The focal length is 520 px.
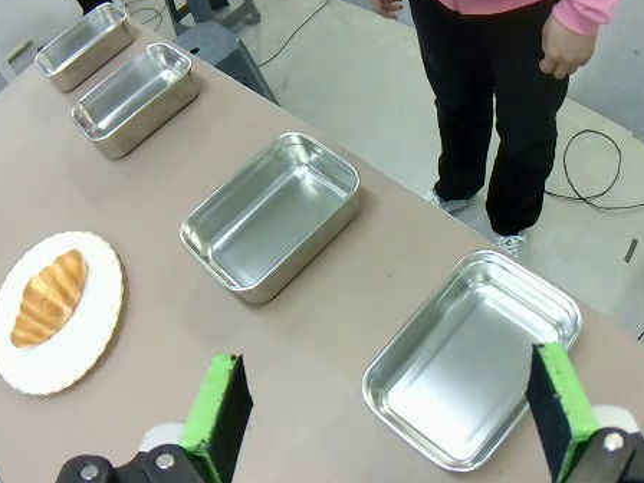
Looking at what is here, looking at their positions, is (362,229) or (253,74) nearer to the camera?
(362,229)

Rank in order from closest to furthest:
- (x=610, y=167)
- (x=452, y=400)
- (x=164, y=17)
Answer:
(x=452, y=400) → (x=610, y=167) → (x=164, y=17)

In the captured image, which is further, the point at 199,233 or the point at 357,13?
the point at 357,13

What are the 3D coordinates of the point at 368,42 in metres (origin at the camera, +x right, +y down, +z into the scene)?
(0.193, -0.855, 2.110)

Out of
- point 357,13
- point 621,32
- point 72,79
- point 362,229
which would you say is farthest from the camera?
point 357,13

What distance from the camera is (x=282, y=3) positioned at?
2.405 metres

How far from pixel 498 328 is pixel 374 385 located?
0.136m

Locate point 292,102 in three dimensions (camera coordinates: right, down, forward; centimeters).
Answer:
(-12.2, -55.3, 202.4)

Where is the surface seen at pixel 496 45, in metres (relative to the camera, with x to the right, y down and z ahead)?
(0.312, -0.354, 0.853)

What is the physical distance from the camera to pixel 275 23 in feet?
7.641

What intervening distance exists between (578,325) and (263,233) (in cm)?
35.4

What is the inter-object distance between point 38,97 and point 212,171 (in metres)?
0.488

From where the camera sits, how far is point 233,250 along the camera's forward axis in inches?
23.29

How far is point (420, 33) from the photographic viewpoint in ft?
3.338

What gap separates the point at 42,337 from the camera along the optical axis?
22.46 inches

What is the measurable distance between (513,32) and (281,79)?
4.776ft

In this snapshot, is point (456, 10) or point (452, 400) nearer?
point (452, 400)

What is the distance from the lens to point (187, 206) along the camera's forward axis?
25.33 inches

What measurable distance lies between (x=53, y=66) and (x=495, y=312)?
2.953 feet

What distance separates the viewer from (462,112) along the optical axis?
1.182 meters

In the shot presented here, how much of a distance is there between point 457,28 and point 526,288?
64.6cm

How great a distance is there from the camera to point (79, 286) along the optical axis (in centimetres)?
59.5

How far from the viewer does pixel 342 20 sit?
2.227m
